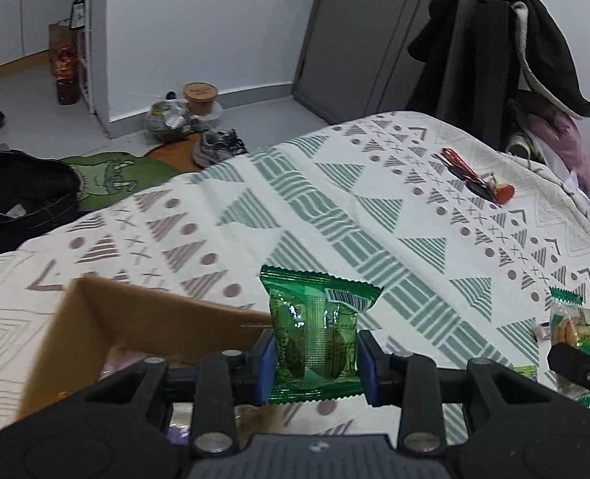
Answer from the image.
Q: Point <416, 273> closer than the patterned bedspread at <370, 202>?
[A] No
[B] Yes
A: B
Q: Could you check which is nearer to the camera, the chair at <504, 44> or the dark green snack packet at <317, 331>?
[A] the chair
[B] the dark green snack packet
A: B
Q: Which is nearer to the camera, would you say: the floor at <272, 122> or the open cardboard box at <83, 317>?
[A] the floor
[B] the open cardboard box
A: B
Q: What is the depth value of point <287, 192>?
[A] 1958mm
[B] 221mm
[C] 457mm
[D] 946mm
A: C
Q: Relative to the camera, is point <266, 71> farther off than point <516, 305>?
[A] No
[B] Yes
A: B
